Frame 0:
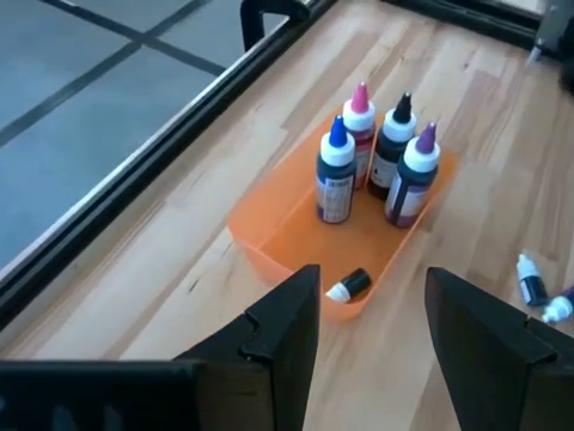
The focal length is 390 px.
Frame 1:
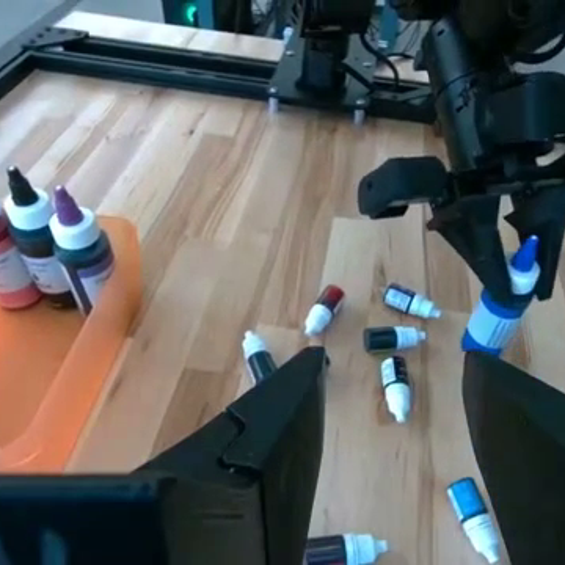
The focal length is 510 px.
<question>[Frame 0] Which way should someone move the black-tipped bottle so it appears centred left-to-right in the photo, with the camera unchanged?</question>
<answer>Left</answer>
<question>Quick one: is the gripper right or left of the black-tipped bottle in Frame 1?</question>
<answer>Right</answer>
